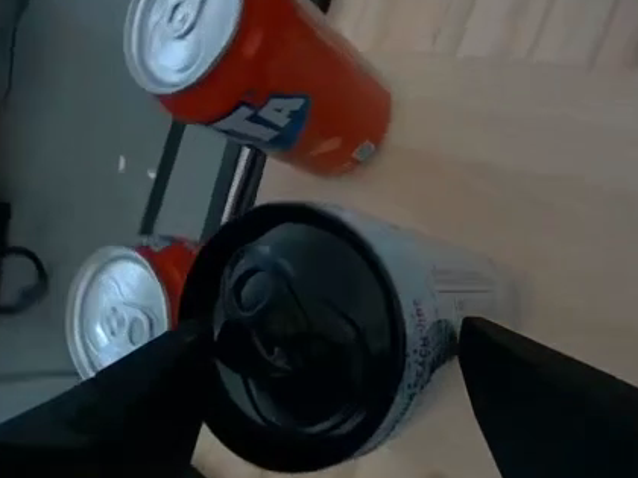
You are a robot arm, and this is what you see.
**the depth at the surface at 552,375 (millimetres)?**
77

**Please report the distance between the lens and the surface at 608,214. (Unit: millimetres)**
201

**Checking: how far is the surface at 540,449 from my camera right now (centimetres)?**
7.9

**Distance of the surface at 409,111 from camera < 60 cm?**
yes

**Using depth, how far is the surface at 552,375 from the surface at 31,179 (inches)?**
89.7

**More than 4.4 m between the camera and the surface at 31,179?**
no

